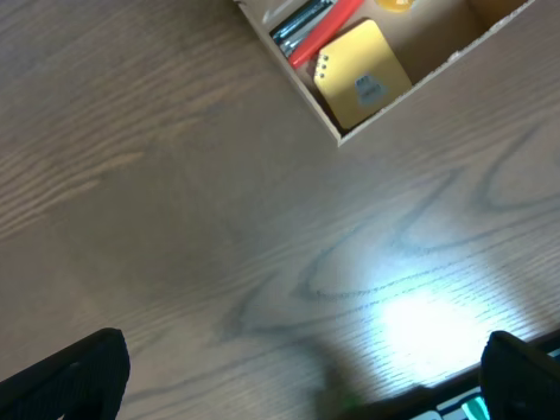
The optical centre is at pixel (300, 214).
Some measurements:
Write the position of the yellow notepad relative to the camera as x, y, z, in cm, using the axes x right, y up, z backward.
[6.0, 13.0, -37.5]
